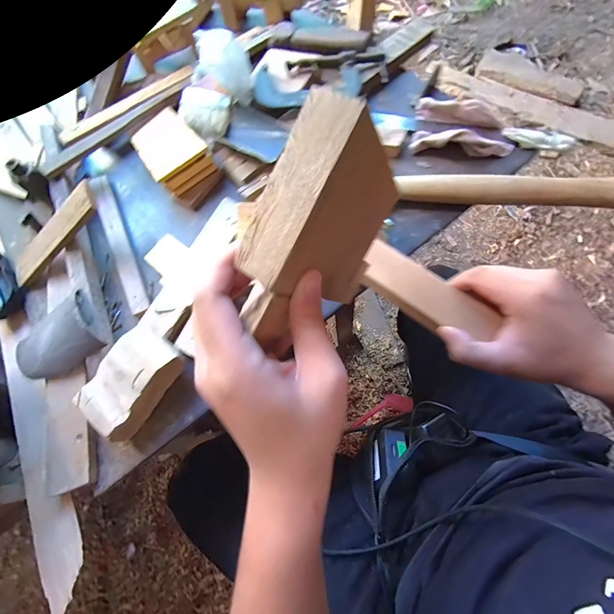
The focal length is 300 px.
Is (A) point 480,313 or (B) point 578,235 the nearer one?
(A) point 480,313

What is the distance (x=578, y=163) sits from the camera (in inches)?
50.50

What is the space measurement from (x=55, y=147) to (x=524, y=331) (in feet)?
2.00

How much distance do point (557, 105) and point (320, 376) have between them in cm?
196.3

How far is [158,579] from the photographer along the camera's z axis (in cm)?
78.5

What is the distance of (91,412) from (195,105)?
414 millimetres

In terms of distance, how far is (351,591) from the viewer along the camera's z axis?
0.36 meters

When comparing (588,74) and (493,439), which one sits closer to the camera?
(493,439)

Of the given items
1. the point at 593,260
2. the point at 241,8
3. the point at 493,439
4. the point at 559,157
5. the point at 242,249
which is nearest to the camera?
the point at 242,249

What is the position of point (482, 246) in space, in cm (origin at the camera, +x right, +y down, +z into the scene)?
(69.2, -24.0, 116.9)

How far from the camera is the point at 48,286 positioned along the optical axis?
38.5 centimetres

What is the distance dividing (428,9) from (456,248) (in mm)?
1812

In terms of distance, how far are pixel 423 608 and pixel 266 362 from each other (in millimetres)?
331

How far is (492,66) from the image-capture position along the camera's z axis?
1.54 m

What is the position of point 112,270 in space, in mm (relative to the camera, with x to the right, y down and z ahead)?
(-252, -48, 383)

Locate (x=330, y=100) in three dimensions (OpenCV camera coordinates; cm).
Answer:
(1.1, -9.9, 14.2)

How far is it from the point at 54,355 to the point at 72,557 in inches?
7.67

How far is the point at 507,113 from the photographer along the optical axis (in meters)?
1.36

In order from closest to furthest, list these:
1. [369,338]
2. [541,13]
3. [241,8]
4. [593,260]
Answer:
[241,8] → [369,338] → [593,260] → [541,13]

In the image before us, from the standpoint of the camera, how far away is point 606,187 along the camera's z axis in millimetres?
317

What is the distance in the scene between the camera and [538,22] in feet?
5.57

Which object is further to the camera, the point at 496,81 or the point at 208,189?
the point at 496,81

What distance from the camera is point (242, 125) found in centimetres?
41.8
